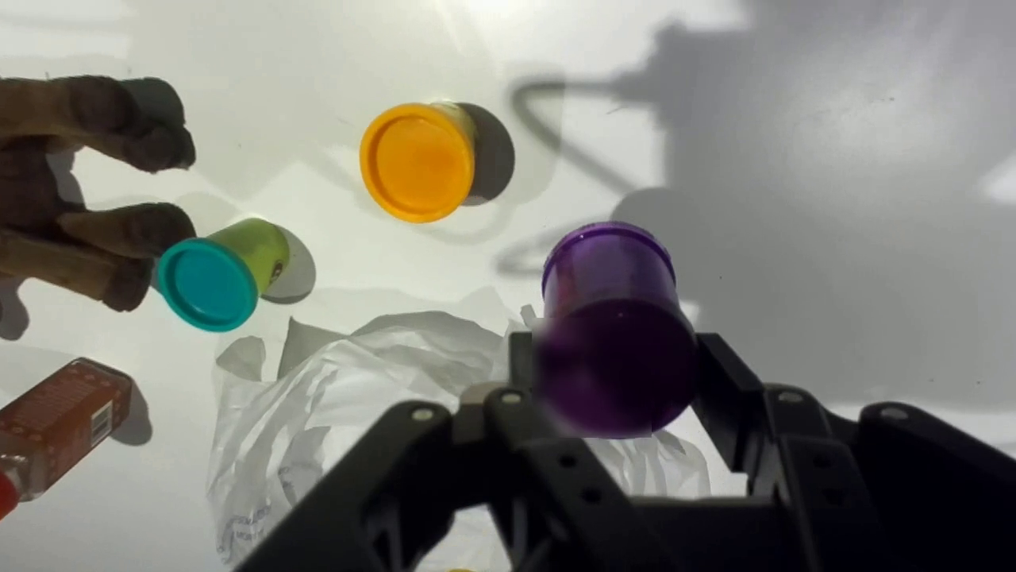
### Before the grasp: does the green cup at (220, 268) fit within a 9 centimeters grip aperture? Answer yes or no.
Yes.

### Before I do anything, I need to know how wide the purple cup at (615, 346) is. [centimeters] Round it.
4 centimeters.

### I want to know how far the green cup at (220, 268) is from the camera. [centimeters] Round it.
30 centimeters.

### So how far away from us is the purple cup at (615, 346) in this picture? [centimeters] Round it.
15 centimeters.

